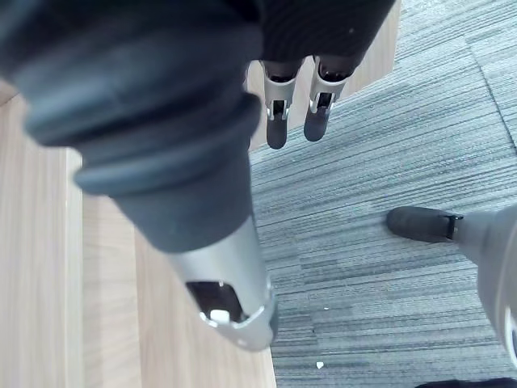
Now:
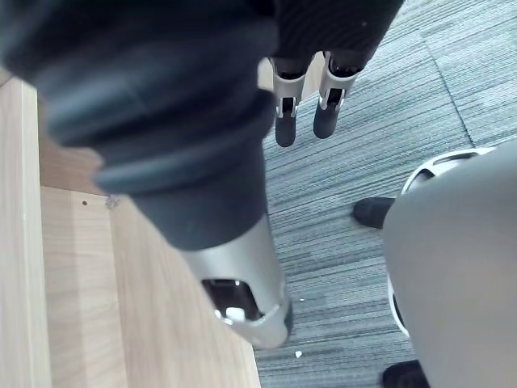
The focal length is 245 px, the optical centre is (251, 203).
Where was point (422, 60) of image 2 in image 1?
[466, 66]
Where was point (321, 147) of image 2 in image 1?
[353, 151]
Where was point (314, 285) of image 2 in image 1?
[340, 294]
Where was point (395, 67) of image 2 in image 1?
[437, 73]
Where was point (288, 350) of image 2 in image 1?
[309, 360]
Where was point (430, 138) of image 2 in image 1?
[473, 148]
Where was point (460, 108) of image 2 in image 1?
[506, 118]
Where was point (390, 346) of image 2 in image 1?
[420, 364]
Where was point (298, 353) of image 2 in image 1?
[319, 364]
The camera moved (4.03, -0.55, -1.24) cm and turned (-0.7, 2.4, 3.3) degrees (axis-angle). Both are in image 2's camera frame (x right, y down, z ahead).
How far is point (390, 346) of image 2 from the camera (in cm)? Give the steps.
Same point in image 1: (420, 364)
Lens distortion: small
Without the rotation = (420, 364) rotated by (0.7, -2.4, -3.3) degrees = (413, 346)
Parallax in x = 413 − 390 = 23 px
Pixels from centre = 413 − 251 = 162 px
Depth = (focal length × move right − pixels from centre × move ahead) / parallax = (245 × 4.03 − 162 × (-1.24)) / 23 = (987.35 − (-200.88)) / 23 = 1188.23 / 23 = 51.7 cm
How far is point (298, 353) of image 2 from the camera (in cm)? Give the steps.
Same point in image 1: (319, 364)
Lens distortion: small
Without the rotation = (319, 364) rotated by (0.7, -2.4, -3.3) degrees = (316, 354)
Parallax in x = 316 − 298 = 18 px
Pixels from centre = 316 − 251 = 65 px
Depth = (focal length × move right − pixels from centre × move ahead) / parallax = (245 × 4.03 − 65 × (-1.24)) / 18 = (987.35 − (-80.6)) / 18 = 1067.95 / 18 = 59.3 cm
